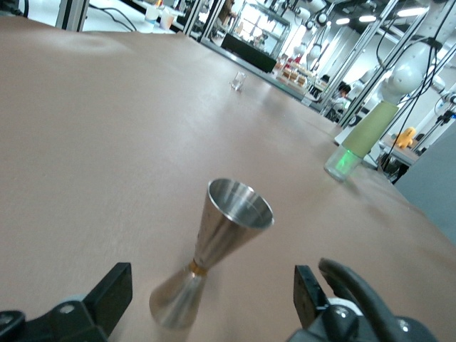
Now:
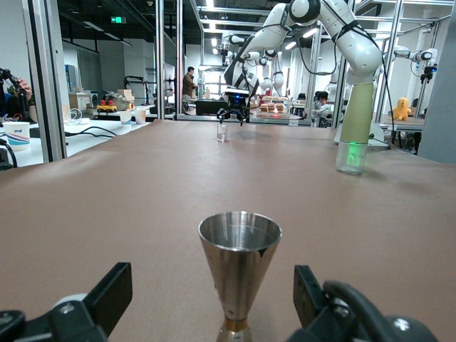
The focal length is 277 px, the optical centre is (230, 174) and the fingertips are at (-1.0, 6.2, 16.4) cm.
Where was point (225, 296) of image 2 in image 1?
[205, 248]
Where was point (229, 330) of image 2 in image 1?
[191, 271]
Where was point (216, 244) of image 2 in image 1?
[216, 204]
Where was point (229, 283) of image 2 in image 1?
[212, 240]
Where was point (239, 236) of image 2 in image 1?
[235, 206]
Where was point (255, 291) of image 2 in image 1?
[227, 254]
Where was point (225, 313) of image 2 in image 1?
[195, 258]
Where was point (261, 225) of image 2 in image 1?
[259, 206]
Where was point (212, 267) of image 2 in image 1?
[206, 222]
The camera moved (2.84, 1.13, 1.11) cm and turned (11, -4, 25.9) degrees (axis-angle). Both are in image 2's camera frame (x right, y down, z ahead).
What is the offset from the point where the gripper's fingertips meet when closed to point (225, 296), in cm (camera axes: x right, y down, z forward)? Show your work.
Match in image 1: (205, 248)
Lens distortion: small
Corrected for the turn = (205, 248) rotated by (-11, 4, -25.9) degrees = (273, 306)
Disparity in x = 273 - 225 = 48 px
Pixels from centre = 273 - 230 = 43 px
Depth = (focal length · move right - pixels from centre · move ahead) / disparity = (277 · 2.84 - 43 · 1.11) / 48 = (786.68 - 47.73) / 48 = 738.95 / 48 = 15.4 cm
Right of the camera = (x - centre x) · depth / focal length = (225 - 230) · 15.4 / 277 = -0.3 cm
Down from the camera = (y - centre y) · depth / focal length = (296 - 174) · 15.4 / 277 = 6.8 cm
From the fingertips = (right, down, depth) - fingertips = (-0.3, 6.8, 15.4) - (-1.0, 6.2, 16.4) = (0.7, 0.6, -1.0) cm
Between the fingers? yes
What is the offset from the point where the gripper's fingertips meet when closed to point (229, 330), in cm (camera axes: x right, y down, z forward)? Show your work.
Match in image 1: (191, 271)
Lens distortion: small
Corrected for the turn = (191, 271) rotated by (-11, 4, -25.9) degrees = (270, 338)
Disparity in x = 270 - 229 = 41 px
Pixels from centre = 270 - 230 = 40 px
Depth = (focal length · move right - pixels from centre · move ahead) / disparity = (277 · 2.84 - 40 · 1.11) / 41 = (786.68 - 44.4) / 41 = 742.28 / 41 = 18.1 cm
Right of the camera = (x - centre x) · depth / focal length = (229 - 230) · 18.1 / 277 = -0.1 cm
Down from the camera = (y - centre y) · depth / focal length = (330 - 174) · 18.1 / 277 = 10.2 cm
From the fingertips = (right, down, depth) - fingertips = (-0.1, 10.2, 18.1) - (-1.0, 6.2, 16.4) = (0.9, 4.0, 1.7) cm
Between the fingers? no
